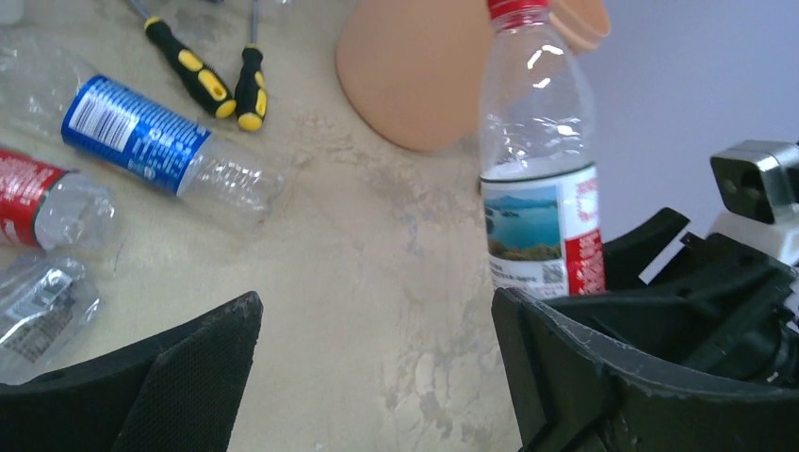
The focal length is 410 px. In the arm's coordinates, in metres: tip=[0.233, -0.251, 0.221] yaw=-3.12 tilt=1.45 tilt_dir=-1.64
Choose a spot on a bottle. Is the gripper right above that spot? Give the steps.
Bottle: at (536, 103)
Where the gripper would land: (218, 390)
Error right in the image ≈ 0.062 m
Error up in the image ≈ 0.111 m
Image right, in the arm's axes = (cos(yaw), sin(yaw)) = (cos(-3.12), sin(-3.12)) = (-1.000, -0.022)
Image up, in the arm's axes = (-sin(yaw), cos(yaw)) = (0.022, -1.000)
Move = error right × image right + error up × image up = 0.062 × (-1.000, -0.022) + 0.111 × (0.022, -1.000) = (-0.060, -0.112) m
Target = tip + move = (0.233, -0.251) + (-0.060, -0.112) = (0.173, -0.363) m
Length of the move = √((-0.060)² + (-0.112)²) = 0.127 m
Lined up (within 0.02 m)? 0.127 ≥ 0.02, so no
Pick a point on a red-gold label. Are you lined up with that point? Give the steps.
Red-gold label: at (28, 176)
Where the gripper would land: (218, 390)
Error right in the image ≈ -0.139 m
Error up in the image ≈ 0.080 m
Image right, in the arm's axes = (cos(yaw), sin(yaw)) = (cos(-3.12), sin(-3.12)) = (-1.000, -0.022)
Image up, in the arm's axes = (-sin(yaw), cos(yaw)) = (0.022, -1.000)
Move = error right × image right + error up × image up = -0.139 × (-1.000, -0.022) + 0.080 × (0.022, -1.000) = (0.141, -0.077) m
Target = tip + move = (0.233, -0.251) + (0.141, -0.077) = (0.374, -0.328) m
Length of the move = √(0.141² + (-0.077)²) = 0.161 m
Lined up (within 0.02 m)? 0.161 ≥ 0.02, so no
